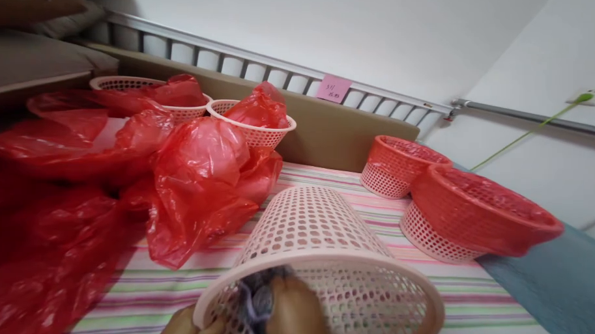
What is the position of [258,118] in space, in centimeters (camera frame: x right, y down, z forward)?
(-11.8, -19.4, 59.4)

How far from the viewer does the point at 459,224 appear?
1.758 ft

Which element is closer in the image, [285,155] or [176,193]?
[176,193]

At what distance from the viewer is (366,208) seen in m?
0.757

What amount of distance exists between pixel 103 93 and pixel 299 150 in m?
0.672

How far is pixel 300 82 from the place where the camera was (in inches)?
35.53

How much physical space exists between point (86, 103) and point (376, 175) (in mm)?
910

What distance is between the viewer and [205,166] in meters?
0.379

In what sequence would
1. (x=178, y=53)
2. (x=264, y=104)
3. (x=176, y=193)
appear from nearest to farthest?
(x=176, y=193) < (x=264, y=104) < (x=178, y=53)

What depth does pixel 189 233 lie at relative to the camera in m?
0.377

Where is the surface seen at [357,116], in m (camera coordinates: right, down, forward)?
(0.272, -0.301, 0.879)

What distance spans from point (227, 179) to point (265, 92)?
36.4 centimetres

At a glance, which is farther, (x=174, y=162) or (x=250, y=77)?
(x=250, y=77)

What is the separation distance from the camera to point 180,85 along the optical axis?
55.5 cm

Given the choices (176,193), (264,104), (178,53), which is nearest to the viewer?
(176,193)

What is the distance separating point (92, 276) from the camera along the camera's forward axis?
1.152ft

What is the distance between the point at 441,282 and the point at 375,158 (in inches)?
18.57

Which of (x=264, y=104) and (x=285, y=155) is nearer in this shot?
(x=264, y=104)

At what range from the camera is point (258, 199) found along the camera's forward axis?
1.752 ft

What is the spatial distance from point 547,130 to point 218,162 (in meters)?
1.300

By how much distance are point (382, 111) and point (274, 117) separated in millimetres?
755

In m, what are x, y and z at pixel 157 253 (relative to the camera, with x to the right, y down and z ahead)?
(-0.202, 0.162, 0.332)

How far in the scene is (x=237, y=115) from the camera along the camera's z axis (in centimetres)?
58.7
